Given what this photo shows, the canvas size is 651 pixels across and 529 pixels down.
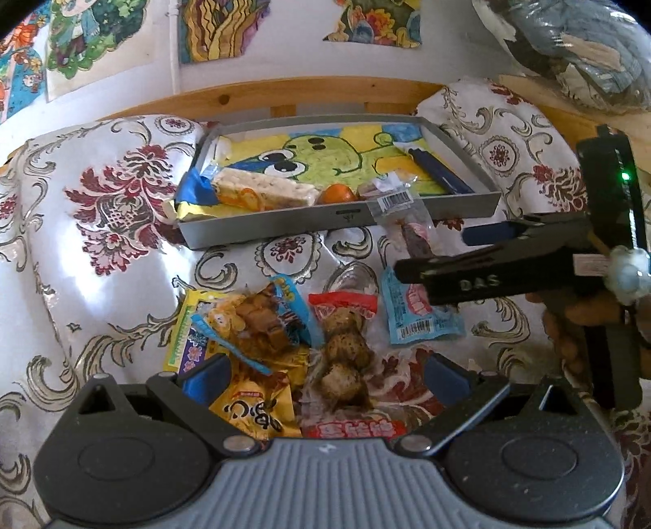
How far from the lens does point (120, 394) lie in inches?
2.75

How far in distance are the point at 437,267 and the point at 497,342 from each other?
0.100 m

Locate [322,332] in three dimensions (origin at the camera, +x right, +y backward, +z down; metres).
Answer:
(-0.004, -0.229, 0.038)

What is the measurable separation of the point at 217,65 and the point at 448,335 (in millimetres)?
608

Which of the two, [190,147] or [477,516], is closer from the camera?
[477,516]

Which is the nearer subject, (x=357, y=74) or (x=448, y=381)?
(x=448, y=381)

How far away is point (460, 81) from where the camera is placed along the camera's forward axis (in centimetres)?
45.1

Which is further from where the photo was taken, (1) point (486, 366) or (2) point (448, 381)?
(1) point (486, 366)

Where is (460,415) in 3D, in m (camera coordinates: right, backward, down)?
(0.034, -0.067, 0.034)

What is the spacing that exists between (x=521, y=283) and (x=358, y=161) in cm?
32.2

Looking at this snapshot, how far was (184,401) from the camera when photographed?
0.077 metres

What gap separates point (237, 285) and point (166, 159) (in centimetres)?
21.0

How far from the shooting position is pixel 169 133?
346 millimetres

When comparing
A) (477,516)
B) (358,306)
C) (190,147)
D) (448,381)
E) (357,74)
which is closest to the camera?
(477,516)

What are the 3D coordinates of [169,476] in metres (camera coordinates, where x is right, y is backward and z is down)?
(-0.031, -0.044, 0.038)

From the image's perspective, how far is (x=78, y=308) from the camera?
168mm

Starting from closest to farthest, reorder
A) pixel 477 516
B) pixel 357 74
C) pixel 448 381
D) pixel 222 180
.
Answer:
1. pixel 477 516
2. pixel 448 381
3. pixel 222 180
4. pixel 357 74

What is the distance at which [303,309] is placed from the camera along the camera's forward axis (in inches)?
9.53

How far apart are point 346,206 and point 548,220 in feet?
0.595

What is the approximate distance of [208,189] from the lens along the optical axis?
326 mm

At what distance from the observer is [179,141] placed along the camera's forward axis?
0.352 meters

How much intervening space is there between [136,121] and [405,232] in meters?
0.398

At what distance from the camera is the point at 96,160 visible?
269mm
